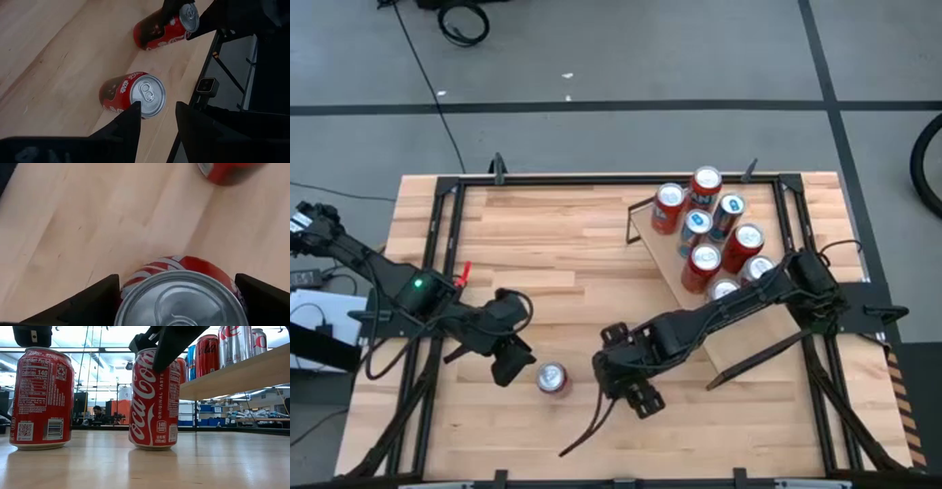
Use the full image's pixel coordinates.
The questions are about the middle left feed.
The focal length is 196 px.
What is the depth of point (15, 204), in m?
0.192
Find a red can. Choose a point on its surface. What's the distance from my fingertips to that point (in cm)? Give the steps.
Where the fingertips would meet: at (179, 281), depth ≈ 10.9 cm
Red can: at (181, 312), depth ≈ 7.8 cm
Forward = object depth - fingertip depth = 7.8 - 10.9 = -3.1 cm
Right of the fingertips ≈ -0.2 cm
Down from the fingertips ≈ 0.8 cm
Straight-line distance = sqrt(forward^2 + right^2 + down^2) = sqrt((-3.1)^2 + (-0.2)^2 + 0.8^2) = 3.2 cm
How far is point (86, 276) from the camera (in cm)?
19.4
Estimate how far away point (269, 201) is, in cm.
20.3
